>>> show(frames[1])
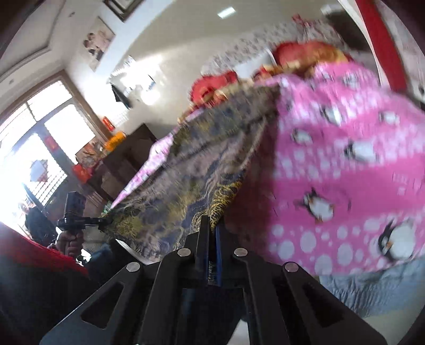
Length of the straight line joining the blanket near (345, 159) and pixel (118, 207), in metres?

approx. 0.536 metres

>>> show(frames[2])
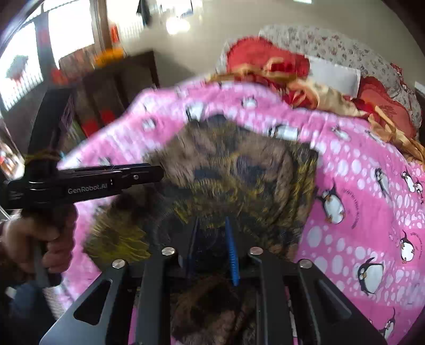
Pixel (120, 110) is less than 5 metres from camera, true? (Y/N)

Y

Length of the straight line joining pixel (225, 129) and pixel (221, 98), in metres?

approx. 0.112 metres

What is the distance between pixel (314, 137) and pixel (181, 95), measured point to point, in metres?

approx. 0.327 metres

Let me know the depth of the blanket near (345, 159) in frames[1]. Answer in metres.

approx. 0.172 metres

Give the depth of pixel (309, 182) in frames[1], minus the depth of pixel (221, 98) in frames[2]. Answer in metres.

-0.138 metres

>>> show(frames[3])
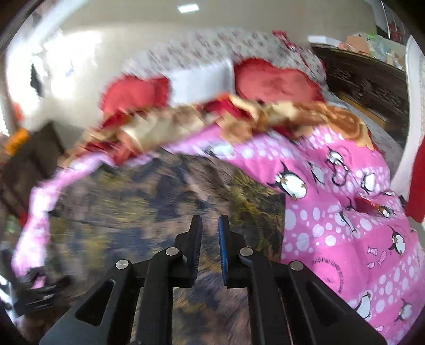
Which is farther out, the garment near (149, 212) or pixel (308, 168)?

pixel (308, 168)

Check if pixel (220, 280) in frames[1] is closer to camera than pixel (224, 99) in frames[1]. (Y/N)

Y

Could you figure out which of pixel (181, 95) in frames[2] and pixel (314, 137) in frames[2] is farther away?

pixel (181, 95) in frames[2]

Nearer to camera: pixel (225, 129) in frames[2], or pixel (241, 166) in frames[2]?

pixel (241, 166) in frames[2]

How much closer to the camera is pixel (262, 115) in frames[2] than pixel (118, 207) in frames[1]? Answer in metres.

0.152 metres

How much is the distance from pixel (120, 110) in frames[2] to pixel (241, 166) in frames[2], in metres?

approx. 2.425 metres

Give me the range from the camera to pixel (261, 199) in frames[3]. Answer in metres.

approx. 0.177 metres

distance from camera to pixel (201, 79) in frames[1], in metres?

approx. 1.114 metres

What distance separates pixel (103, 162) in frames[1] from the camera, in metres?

approx. 1.484 metres

